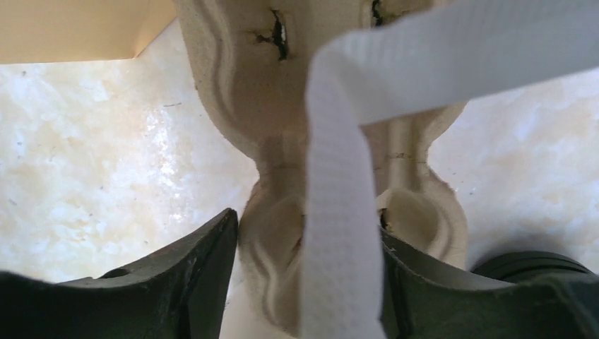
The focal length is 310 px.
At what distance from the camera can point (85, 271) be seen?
267 millimetres

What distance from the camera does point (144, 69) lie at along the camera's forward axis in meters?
0.20

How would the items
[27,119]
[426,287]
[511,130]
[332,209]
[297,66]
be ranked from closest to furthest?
[426,287] < [332,209] < [297,66] < [511,130] < [27,119]

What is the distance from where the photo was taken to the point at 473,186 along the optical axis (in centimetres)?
20.4

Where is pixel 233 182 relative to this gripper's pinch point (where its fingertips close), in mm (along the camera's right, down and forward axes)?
(-44, -13, 72)

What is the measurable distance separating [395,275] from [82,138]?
0.24m

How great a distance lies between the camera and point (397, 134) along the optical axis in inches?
4.55

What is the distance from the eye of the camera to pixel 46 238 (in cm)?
25.8

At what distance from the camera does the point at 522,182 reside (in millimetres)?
200

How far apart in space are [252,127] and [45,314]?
0.294ft

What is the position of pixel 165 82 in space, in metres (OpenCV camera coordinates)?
(-0.088, -0.058, 0.199)

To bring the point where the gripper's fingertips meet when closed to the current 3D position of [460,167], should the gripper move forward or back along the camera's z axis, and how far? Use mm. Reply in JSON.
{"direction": "forward", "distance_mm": 51}

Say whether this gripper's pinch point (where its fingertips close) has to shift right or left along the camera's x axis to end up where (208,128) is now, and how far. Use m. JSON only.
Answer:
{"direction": "left", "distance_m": 0.058}

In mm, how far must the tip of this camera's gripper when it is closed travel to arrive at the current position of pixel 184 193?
114

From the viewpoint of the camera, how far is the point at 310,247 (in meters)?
0.09

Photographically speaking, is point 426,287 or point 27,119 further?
point 27,119

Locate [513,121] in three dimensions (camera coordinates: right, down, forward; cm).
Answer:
(13.2, -3.1, 18.7)

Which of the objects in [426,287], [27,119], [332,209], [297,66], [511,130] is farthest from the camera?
[27,119]

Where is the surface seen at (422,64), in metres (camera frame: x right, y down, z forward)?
(0.041, -0.035, 0.100)

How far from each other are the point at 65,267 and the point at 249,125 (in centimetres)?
26.1

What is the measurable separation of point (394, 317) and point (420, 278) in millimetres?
16

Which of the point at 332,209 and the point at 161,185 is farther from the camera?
the point at 161,185

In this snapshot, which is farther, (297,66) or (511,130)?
(511,130)

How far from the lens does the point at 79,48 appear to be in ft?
0.46

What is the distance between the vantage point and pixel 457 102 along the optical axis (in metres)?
0.11

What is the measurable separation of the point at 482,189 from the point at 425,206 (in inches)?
4.10

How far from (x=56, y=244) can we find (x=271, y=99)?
259 millimetres
